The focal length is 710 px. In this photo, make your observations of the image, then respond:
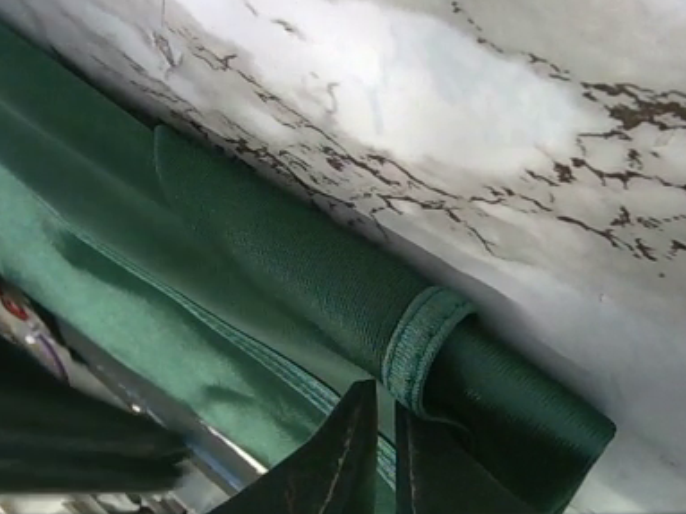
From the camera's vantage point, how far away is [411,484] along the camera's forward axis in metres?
0.087

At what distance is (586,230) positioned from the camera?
0.281 ft

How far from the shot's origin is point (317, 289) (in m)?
0.125

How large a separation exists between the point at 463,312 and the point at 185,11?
0.219ft

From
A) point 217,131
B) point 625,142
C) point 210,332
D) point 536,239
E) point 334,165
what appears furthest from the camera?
point 210,332

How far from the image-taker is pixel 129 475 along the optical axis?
122 millimetres

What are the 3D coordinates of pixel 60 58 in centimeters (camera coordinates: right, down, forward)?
(-6.6, -4.6, 17.5)

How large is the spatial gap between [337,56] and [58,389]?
77 millimetres

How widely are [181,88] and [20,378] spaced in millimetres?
61

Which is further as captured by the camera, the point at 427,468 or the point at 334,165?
the point at 334,165

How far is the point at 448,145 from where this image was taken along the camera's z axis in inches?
3.72

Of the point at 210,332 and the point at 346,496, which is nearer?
the point at 346,496

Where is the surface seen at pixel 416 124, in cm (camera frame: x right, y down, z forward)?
(1.0, -1.8, 9.7)

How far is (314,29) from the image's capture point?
99 mm

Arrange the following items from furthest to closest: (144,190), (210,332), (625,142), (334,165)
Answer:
(210,332) > (144,190) > (334,165) > (625,142)

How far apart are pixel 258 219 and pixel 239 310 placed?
3.7cm

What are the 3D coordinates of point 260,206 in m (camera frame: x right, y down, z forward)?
(-0.015, -0.009, 0.135)

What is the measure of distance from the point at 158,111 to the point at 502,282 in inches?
3.43

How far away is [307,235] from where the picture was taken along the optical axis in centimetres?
12.8

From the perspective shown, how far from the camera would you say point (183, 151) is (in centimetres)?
14.9

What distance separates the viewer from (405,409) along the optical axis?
120mm

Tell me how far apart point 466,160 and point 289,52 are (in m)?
0.033

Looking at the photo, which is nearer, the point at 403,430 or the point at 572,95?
the point at 572,95
